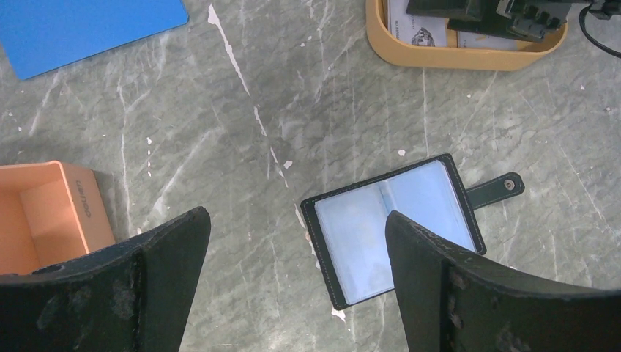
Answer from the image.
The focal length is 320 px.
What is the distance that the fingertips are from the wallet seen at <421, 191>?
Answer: 0.19 m
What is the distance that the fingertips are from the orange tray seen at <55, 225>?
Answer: 0.24 m
